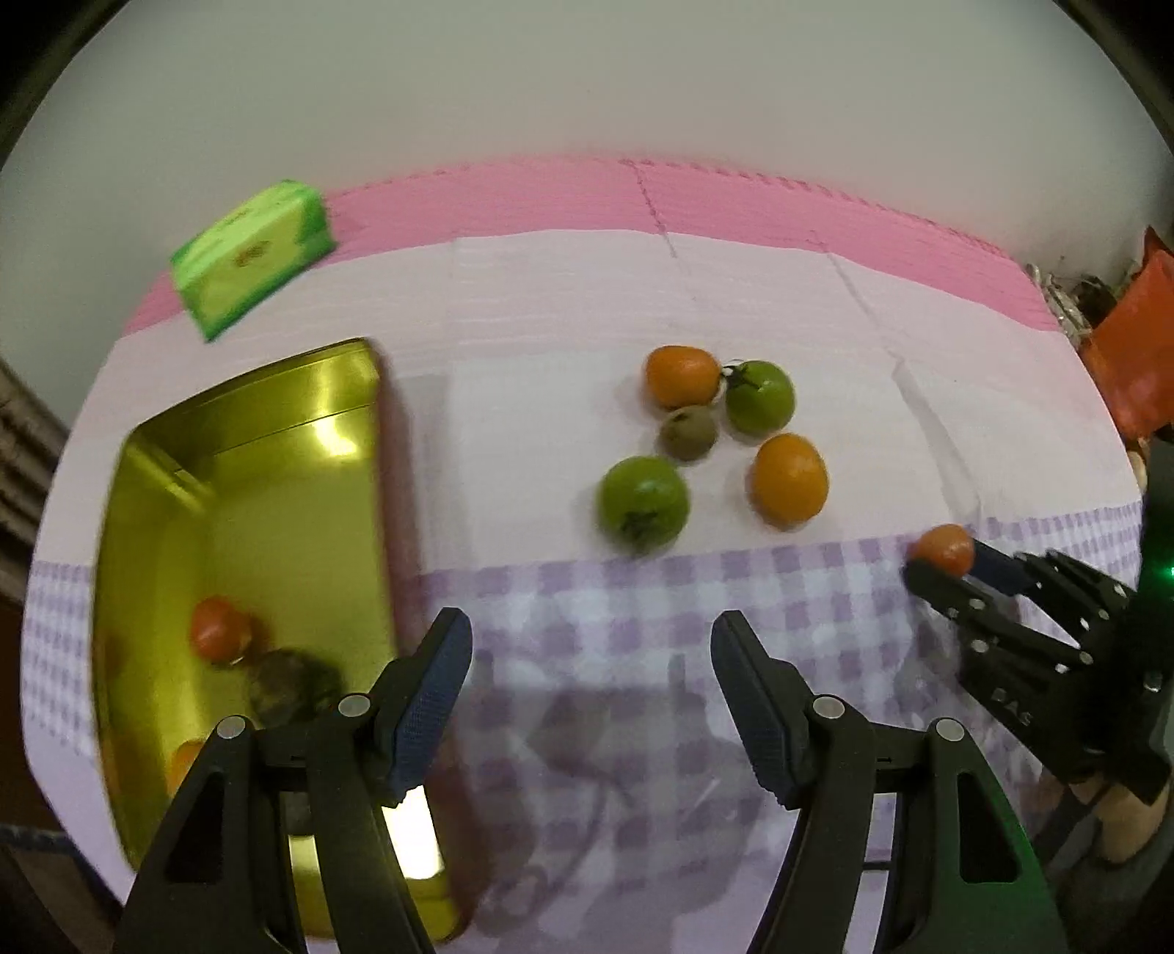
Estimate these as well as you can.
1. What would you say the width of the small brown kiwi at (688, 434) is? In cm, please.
About 2.6 centimeters.
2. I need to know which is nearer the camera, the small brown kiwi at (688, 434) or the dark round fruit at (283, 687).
I'd say the dark round fruit.
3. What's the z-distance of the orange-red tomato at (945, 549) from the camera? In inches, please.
Around 6.4 inches.
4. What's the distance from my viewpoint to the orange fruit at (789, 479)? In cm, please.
17.1 centimeters.
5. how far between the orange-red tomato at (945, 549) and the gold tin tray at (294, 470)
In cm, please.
Roughly 31.7 centimeters in a straight line.
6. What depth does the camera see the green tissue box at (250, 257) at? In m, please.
It's about 0.223 meters away.
